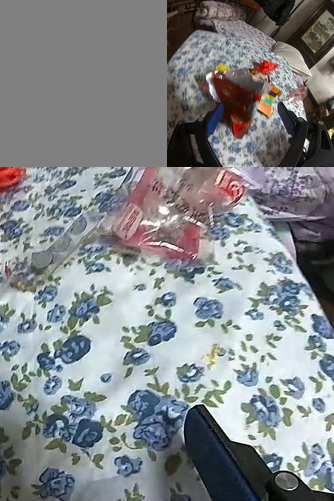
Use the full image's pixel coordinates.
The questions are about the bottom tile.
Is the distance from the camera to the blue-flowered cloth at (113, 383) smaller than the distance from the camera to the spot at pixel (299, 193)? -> Yes.
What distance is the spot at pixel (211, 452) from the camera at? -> About 10.1 centimetres.
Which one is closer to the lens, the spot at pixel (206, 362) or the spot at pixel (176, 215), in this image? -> The spot at pixel (206, 362) is closest.
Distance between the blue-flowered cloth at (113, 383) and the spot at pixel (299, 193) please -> approx 40.9 centimetres
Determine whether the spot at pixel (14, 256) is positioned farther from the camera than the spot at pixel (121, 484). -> Yes.
